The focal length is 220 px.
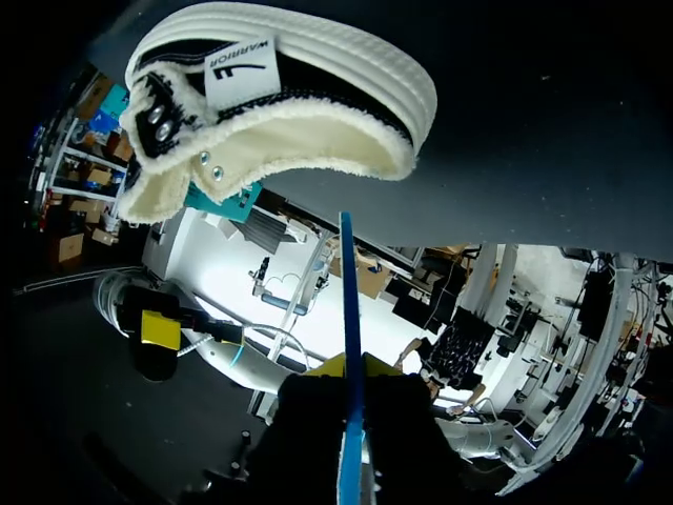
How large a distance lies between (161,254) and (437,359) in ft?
14.005

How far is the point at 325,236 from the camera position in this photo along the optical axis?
1468mm

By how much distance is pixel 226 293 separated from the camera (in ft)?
10.080

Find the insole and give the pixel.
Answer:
(349,346)

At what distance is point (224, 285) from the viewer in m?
3.057

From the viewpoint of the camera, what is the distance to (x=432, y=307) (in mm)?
2540

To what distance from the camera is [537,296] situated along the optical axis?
2434mm

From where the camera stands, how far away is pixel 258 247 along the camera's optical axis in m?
3.031

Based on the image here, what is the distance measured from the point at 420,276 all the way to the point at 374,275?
1.143 metres

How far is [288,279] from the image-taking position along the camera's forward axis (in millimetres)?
3039

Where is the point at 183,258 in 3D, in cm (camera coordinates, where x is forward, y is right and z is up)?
(295.3, -283.3, 17.2)

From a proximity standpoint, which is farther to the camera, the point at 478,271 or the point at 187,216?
the point at 187,216

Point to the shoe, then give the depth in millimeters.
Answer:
(283, 104), 67 millimeters

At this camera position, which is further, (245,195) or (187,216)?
(187,216)

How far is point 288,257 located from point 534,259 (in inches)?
119.19

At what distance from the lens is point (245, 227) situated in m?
2.923

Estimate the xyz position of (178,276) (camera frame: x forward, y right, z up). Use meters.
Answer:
(2.970, -2.991, -0.133)

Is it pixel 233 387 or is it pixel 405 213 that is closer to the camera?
pixel 405 213

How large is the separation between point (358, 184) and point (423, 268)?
102.76 inches
